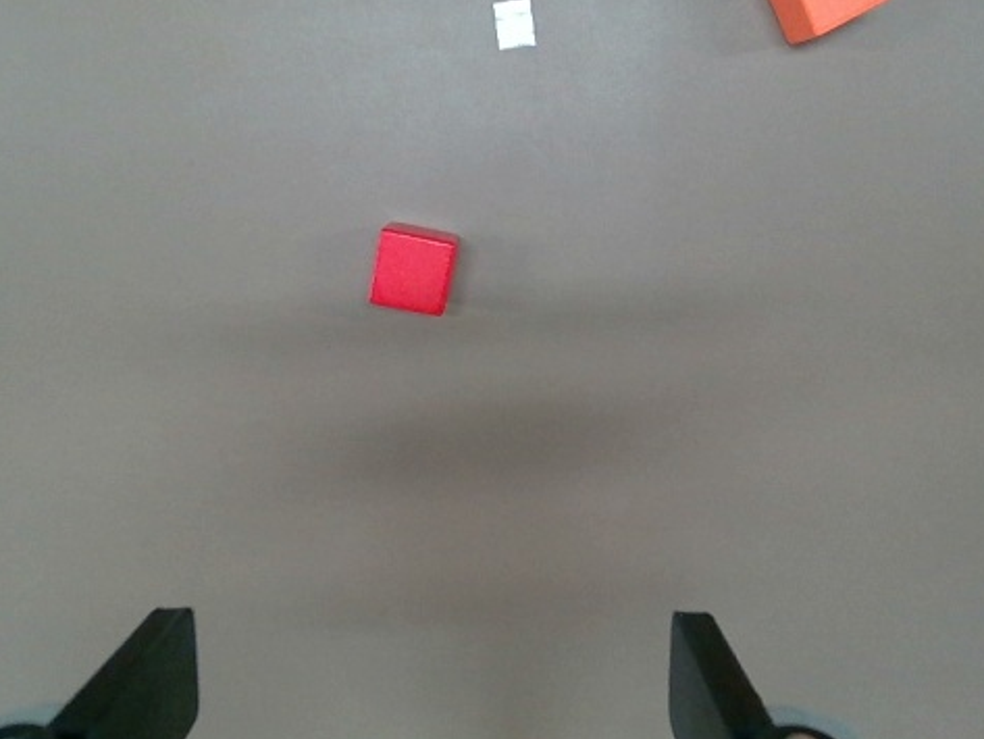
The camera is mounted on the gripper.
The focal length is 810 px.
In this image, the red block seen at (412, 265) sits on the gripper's left.
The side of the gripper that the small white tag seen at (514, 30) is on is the right.
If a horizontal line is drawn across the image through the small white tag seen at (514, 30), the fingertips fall below it.
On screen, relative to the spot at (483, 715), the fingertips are higher.
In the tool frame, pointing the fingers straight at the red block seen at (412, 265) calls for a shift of 4 centimeters left and 7 centimeters up.
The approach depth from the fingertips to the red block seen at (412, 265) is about 35 centimeters.
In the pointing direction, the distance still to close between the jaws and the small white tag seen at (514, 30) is 38 centimeters.
